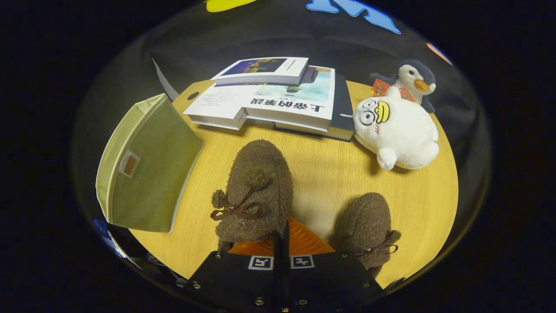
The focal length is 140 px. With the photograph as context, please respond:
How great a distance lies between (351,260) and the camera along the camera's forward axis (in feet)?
0.180

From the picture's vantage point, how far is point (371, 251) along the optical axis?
11.5 centimetres

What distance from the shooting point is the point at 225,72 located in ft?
0.966

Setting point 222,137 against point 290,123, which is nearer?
point 290,123

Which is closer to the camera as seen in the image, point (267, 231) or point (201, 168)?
point (267, 231)

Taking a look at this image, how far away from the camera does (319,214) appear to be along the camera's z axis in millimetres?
207

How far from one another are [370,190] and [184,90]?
0.880m

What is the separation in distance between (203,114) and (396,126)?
0.363m

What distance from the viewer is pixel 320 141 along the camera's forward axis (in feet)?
0.901

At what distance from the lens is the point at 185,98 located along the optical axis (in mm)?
465

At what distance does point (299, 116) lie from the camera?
22.2 cm

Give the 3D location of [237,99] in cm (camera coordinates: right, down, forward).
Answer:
(-9.4, -14.7, 25.7)

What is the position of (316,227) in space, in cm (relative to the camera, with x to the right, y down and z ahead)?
(5.1, 11.7, 19.7)

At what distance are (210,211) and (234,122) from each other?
0.192m

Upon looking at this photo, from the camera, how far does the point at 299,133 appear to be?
0.289 meters

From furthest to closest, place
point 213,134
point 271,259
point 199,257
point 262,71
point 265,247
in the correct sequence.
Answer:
point 213,134 → point 262,71 → point 199,257 → point 265,247 → point 271,259

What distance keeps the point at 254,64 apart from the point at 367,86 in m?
0.403

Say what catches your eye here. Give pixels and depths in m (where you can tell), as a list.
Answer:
- white plush toy (398, 132): 0.167 m
- wooden tabletop (330, 174): 0.239 m
- penguin plush (412, 82)
